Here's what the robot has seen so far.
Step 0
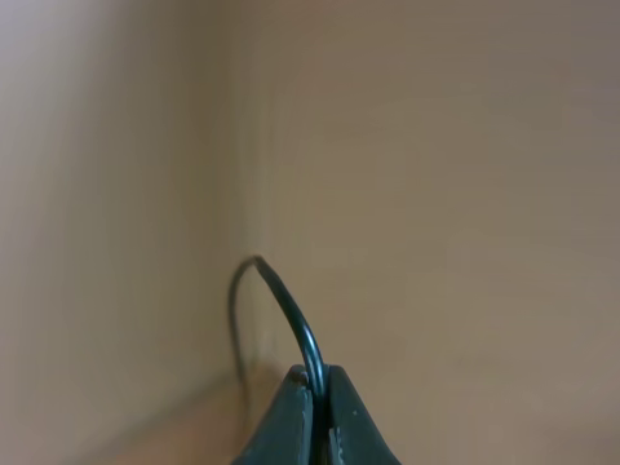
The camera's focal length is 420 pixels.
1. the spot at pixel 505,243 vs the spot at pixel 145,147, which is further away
The spot at pixel 145,147.
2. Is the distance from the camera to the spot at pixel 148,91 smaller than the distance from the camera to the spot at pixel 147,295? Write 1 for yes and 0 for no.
1
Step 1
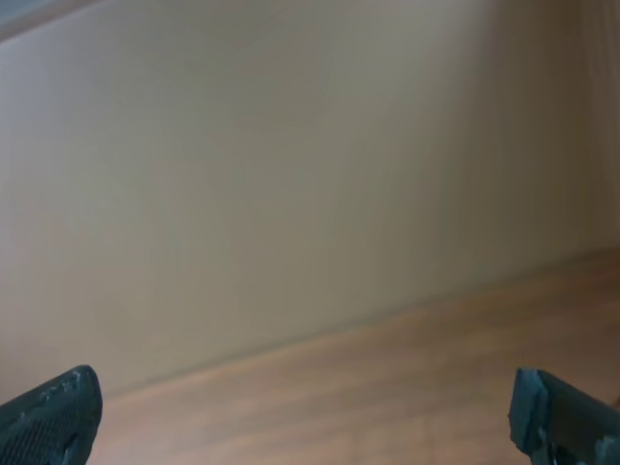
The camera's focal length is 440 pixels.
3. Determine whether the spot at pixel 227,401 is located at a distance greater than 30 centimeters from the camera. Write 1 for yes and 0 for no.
1
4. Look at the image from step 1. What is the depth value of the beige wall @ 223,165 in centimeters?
82.1 centimeters.
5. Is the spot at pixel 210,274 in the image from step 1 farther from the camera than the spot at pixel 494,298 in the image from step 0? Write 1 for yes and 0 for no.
1
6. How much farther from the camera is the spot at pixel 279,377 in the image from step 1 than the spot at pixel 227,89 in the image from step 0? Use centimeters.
33.4 centimeters.
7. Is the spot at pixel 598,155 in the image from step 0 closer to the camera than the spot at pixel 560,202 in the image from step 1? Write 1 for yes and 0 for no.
1
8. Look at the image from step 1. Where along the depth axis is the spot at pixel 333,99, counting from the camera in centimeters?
77.0 centimeters.
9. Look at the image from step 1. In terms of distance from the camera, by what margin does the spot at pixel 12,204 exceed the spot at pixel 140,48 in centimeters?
11.6 centimeters.
